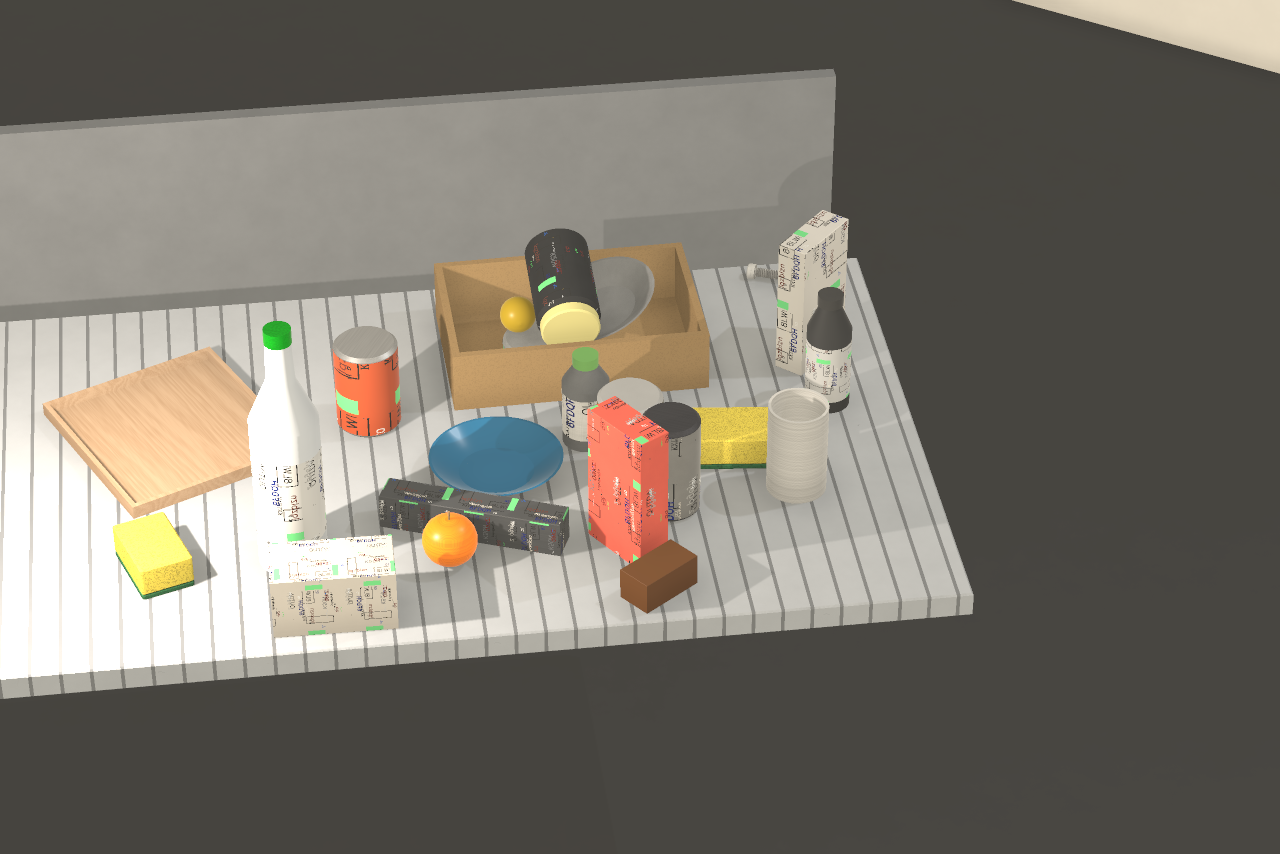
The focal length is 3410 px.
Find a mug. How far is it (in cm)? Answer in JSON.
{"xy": [797, 445], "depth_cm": 376.4}
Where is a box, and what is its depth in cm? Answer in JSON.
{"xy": [627, 479], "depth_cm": 365.8}
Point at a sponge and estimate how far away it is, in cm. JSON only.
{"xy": [153, 555], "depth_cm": 366.9}
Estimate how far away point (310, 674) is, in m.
4.696
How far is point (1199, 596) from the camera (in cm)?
483.6
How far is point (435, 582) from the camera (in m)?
3.696
